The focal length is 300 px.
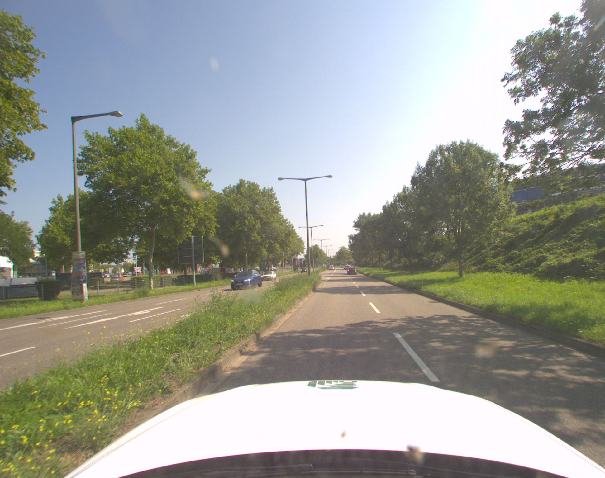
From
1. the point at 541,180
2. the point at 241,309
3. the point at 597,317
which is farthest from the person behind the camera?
the point at 541,180

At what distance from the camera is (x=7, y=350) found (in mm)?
6813

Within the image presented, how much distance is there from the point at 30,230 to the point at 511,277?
3880cm

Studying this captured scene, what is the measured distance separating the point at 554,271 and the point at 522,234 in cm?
1004

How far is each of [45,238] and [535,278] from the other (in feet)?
193

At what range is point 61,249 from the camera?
43.4m

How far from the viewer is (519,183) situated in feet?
31.9

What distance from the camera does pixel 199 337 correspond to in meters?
5.33

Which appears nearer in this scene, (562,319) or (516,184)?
(562,319)

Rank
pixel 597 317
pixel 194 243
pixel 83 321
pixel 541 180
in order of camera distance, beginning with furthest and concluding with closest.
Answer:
pixel 194 243 → pixel 83 321 → pixel 541 180 → pixel 597 317

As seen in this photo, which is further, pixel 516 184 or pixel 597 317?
pixel 516 184

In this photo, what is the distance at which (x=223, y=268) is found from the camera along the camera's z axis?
204 ft

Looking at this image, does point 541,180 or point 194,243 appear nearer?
point 541,180

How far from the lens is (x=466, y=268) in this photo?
24.8m

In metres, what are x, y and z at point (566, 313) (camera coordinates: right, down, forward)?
(6.09, 1.69, 6.34)

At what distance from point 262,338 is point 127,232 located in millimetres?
23030

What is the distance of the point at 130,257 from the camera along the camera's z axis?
162 feet

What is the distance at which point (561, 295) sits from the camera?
366 inches

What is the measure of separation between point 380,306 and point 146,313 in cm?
904

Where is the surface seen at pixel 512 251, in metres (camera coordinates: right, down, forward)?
(16.50, 0.92, 22.33)

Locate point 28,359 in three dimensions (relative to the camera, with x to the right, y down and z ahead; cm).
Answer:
(-492, 217, 573)

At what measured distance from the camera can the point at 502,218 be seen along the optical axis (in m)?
18.5

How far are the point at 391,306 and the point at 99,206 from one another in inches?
837
